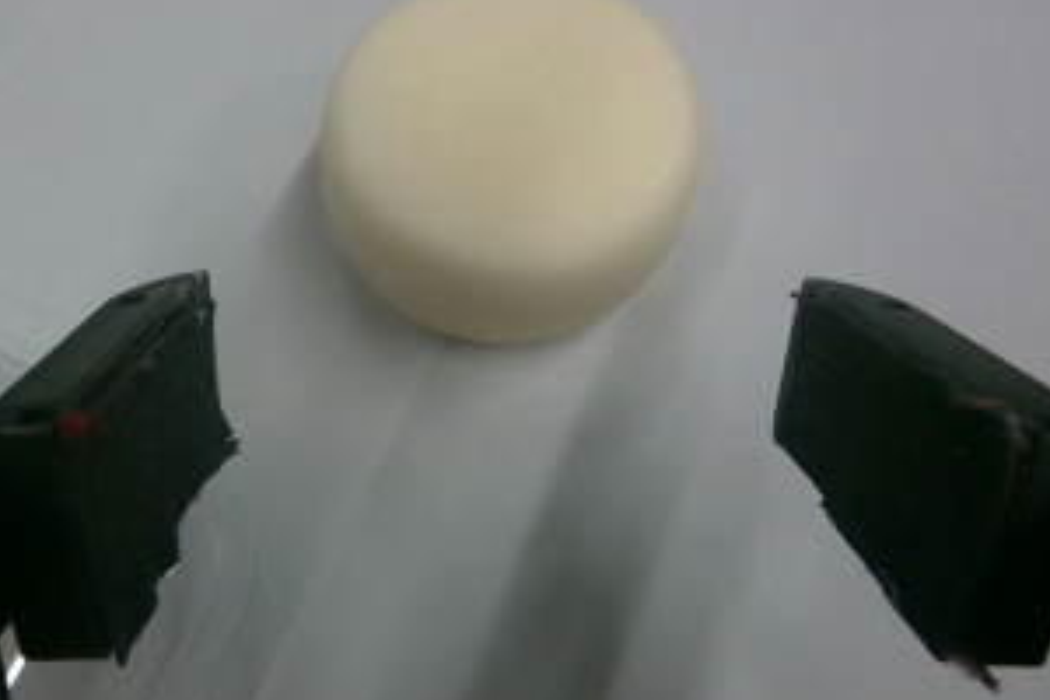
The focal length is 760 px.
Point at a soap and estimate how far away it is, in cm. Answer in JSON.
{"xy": [512, 148], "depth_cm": 12.1}
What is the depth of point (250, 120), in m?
0.17
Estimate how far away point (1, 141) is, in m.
0.17
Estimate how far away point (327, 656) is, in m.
0.13
